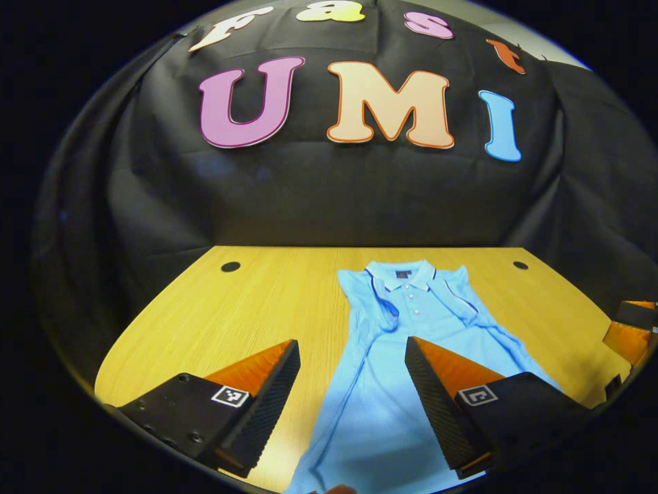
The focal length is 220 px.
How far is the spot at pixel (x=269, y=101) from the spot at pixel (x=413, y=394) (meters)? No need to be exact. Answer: approx. 0.71 m
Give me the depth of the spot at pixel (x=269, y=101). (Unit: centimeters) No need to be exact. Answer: approx. 42 cm
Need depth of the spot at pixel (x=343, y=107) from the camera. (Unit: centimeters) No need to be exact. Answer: approx. 44 cm
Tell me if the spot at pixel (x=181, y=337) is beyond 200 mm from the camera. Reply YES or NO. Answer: YES
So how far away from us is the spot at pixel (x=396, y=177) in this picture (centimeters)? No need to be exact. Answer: approx. 52 cm
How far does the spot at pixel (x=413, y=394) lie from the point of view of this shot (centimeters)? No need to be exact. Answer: approx. 19 cm
